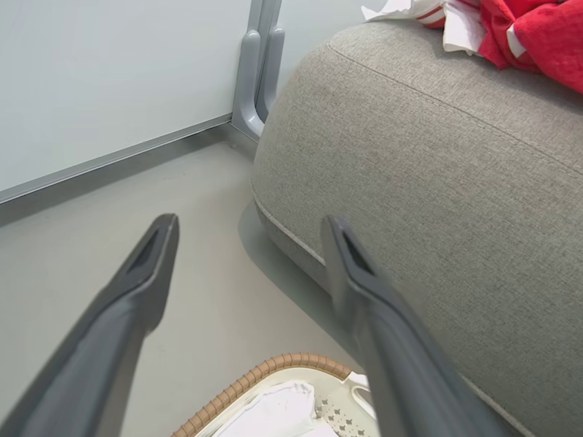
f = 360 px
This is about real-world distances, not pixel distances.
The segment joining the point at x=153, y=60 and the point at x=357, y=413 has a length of 51.1 cm.
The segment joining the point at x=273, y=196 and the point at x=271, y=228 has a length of 5.4 cm.
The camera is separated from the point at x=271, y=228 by 48.3 cm.
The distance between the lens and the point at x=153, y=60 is 49.3 cm.
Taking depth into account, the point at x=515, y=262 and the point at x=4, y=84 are 53.8 cm apart.
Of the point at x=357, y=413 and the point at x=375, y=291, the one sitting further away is the point at x=357, y=413.
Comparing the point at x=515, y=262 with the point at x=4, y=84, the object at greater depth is the point at x=4, y=84.
